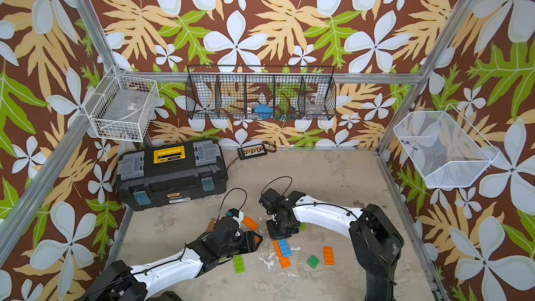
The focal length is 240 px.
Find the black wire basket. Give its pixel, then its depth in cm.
(258, 92), 99.0 cm
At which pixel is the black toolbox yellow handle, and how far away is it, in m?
(160, 173), 0.909 m
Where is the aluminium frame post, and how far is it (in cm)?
(420, 85), 95.9 cm
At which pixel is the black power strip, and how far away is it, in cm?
(245, 153), 120.0 cm
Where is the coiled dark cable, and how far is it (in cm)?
(275, 149), 122.9 cm
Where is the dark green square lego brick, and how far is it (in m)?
(312, 261), 0.864 m
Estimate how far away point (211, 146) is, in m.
0.998
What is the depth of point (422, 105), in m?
0.972
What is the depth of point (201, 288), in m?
0.824
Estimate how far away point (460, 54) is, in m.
0.790
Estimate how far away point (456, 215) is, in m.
0.799
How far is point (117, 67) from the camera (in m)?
0.918
